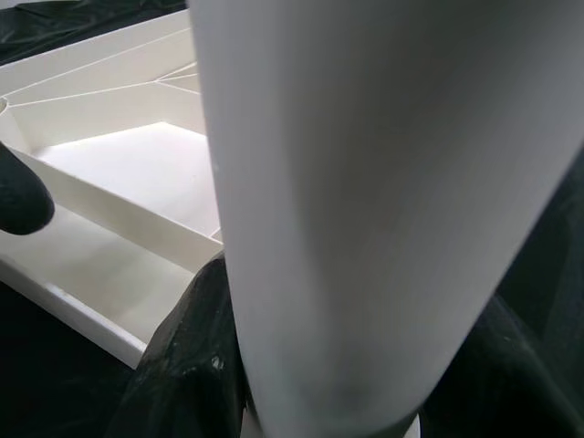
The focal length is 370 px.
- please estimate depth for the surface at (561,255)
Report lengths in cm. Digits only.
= 17.3
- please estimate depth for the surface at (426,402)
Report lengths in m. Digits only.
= 0.063
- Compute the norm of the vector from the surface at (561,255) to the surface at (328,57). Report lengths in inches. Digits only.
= 7.2
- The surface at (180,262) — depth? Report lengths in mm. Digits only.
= 178
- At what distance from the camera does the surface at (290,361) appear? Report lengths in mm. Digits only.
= 58
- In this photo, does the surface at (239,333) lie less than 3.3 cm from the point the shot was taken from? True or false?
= False.
